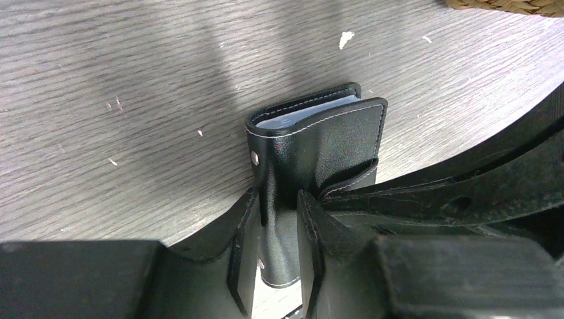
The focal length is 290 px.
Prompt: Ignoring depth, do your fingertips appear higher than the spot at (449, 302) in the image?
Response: yes

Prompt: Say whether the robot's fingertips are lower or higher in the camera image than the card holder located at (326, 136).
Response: lower

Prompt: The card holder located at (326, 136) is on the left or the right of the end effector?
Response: right

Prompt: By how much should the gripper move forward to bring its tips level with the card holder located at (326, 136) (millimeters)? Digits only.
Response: 13

